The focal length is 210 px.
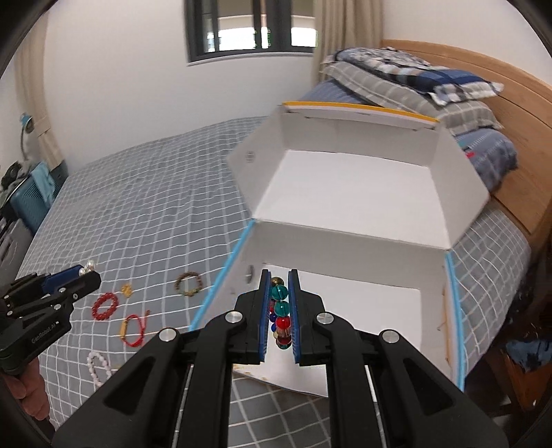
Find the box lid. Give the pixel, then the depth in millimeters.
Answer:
[345,179], 384 millimeters

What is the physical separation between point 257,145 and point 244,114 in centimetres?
87.7

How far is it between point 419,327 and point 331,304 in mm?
173

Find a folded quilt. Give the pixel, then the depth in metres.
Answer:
[407,79], 0.421 metres

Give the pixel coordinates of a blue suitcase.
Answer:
[31, 200]

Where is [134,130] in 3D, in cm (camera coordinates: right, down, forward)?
(-81.7, -52.4, 88.4)

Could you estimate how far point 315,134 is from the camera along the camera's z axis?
0.431 metres

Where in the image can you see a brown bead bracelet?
[188,284]

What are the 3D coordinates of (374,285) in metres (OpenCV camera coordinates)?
(0.174, 0.114, 0.361)

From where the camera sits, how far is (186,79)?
82.8cm

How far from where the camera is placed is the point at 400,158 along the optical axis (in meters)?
0.402

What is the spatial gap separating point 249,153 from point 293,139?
7.01 inches

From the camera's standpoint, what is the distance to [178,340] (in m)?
0.061

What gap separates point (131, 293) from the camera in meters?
0.356

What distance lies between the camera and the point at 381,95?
514mm

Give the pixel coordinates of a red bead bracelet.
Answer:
[104,306]

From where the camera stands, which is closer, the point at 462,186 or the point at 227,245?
the point at 462,186

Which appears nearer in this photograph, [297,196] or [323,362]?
[323,362]

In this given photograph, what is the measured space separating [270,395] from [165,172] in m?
0.859

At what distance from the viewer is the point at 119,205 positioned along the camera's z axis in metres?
0.625

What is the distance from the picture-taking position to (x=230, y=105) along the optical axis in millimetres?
996

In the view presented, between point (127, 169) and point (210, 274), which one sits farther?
point (127, 169)

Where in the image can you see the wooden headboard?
(511, 103)
